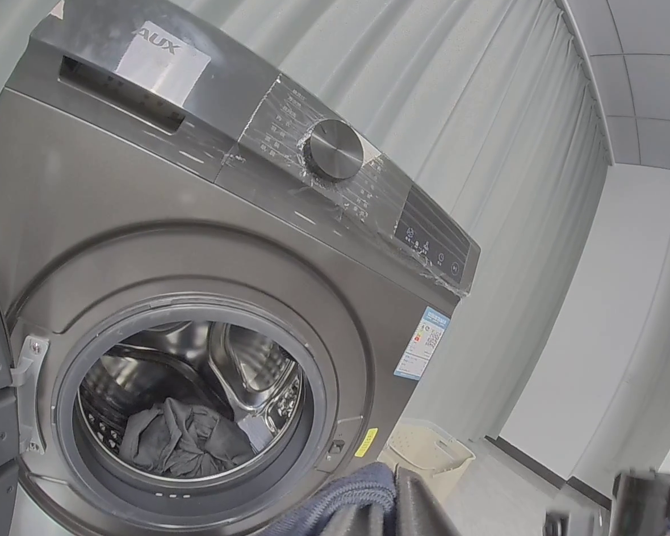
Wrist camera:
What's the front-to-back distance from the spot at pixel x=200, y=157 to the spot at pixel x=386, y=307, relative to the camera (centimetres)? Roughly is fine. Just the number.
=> 13
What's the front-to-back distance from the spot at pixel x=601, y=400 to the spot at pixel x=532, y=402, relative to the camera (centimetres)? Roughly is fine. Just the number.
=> 38
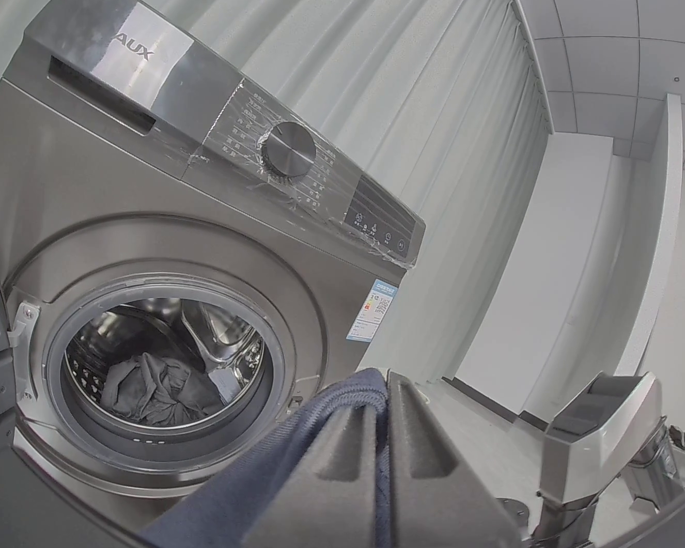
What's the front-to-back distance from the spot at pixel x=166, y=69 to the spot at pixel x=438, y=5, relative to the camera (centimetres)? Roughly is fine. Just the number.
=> 67
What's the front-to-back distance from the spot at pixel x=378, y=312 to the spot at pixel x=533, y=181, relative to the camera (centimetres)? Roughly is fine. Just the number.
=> 168
